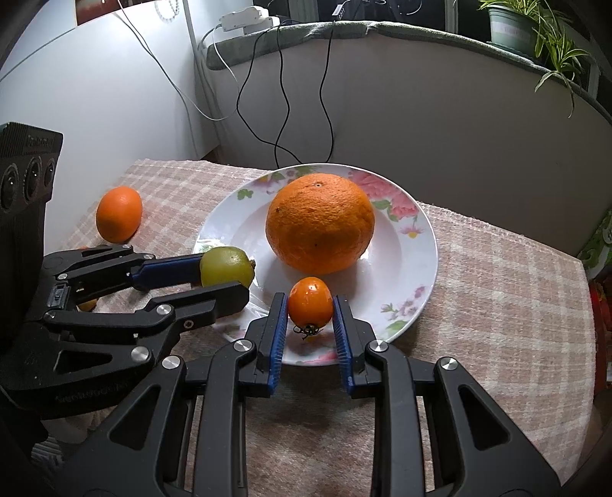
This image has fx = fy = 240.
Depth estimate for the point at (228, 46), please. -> 401 millimetres.
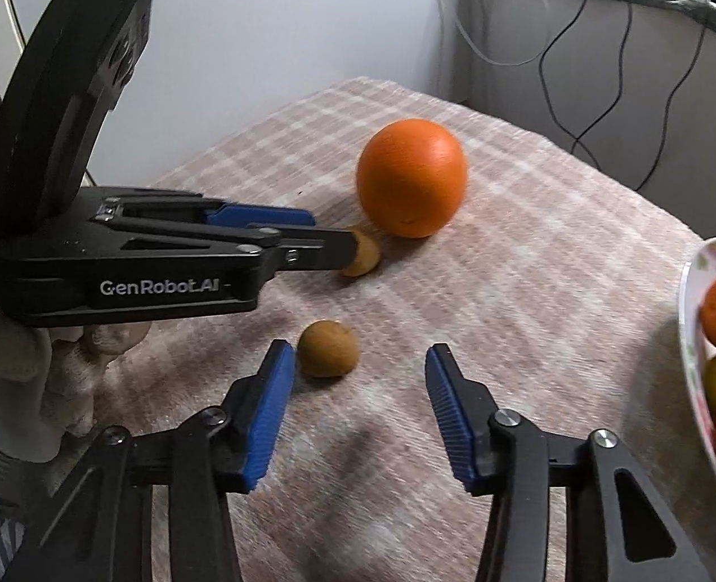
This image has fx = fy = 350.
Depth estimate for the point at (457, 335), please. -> 160 millimetres.
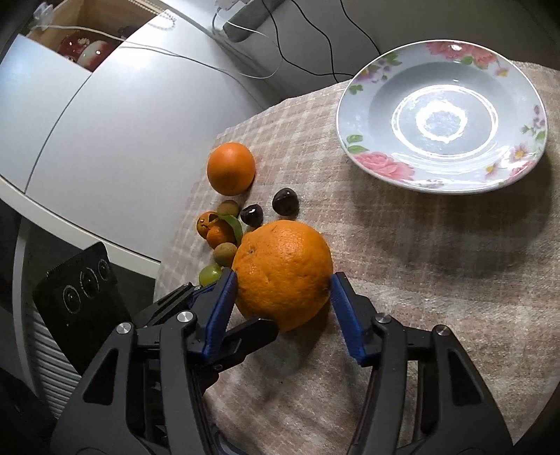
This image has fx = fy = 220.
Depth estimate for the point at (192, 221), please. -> 370 millimetres.
